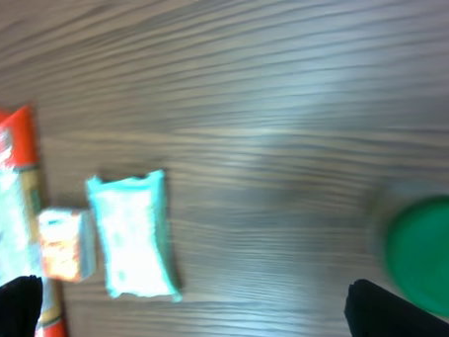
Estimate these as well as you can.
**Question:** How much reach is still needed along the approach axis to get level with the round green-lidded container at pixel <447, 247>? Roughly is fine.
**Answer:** 7 centimeters

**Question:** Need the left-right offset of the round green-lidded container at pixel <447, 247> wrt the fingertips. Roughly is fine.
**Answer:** 14 centimeters to the right

